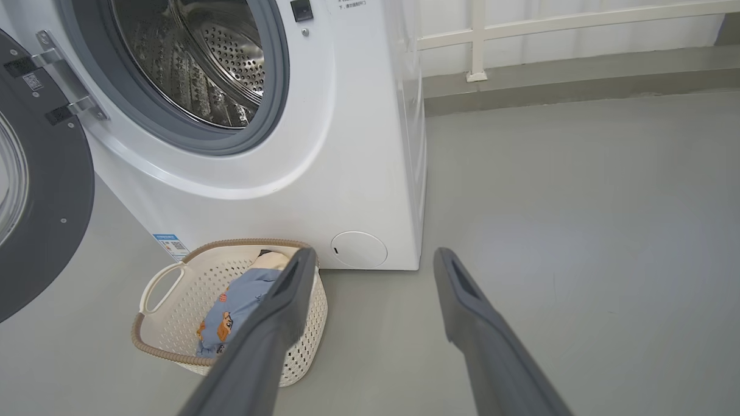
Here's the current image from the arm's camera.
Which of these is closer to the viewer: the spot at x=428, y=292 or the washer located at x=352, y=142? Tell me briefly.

The washer located at x=352, y=142 sits closer.

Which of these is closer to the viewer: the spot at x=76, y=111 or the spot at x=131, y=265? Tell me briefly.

The spot at x=76, y=111 sits closer.

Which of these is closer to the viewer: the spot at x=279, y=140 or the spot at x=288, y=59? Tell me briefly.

The spot at x=288, y=59 sits closer.

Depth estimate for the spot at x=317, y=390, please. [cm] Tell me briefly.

It's 44.2 cm away.

